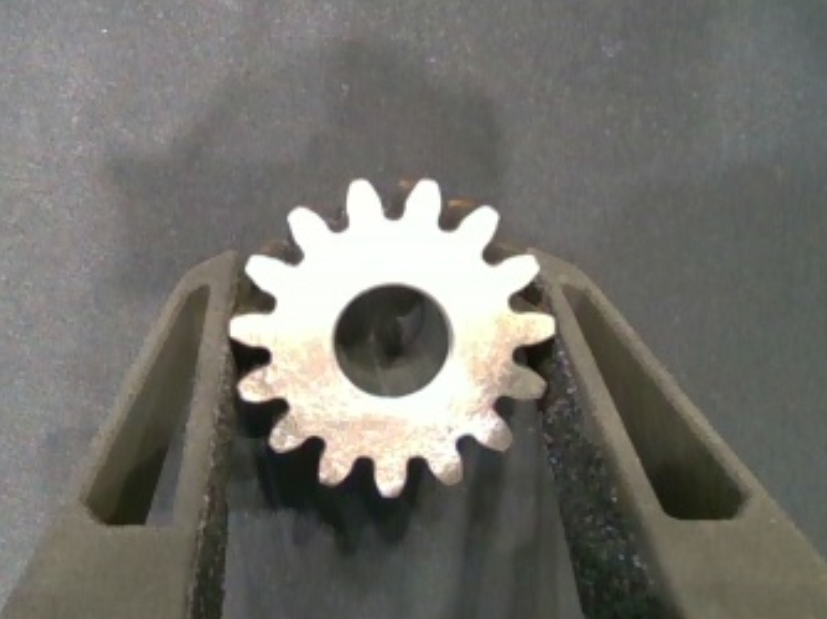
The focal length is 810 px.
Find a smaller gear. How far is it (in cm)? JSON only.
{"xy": [394, 330], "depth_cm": 11.9}
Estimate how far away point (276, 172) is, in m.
0.12
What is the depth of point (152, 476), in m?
0.09
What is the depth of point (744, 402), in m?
0.13
